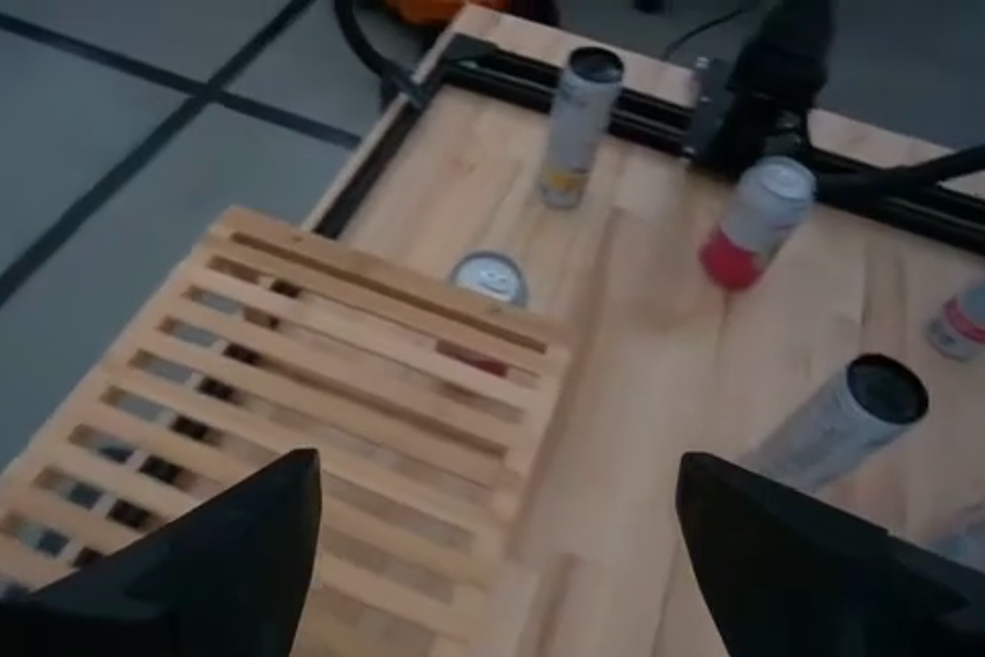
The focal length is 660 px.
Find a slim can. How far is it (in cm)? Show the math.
Position in the image: (771, 205)
Opposite edges: (716, 283), (797, 162)
Apparent size = sqrt((797 - 716)^2 + (283 - 162)^2) = 146 px
Actual size ≈ 13.3 cm
Depth = focal length * actual size / apparent size = 660 * 13.3 / 146 = 60.1 cm
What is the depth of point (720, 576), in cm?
9.4
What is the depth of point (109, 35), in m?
2.211
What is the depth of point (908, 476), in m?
0.586
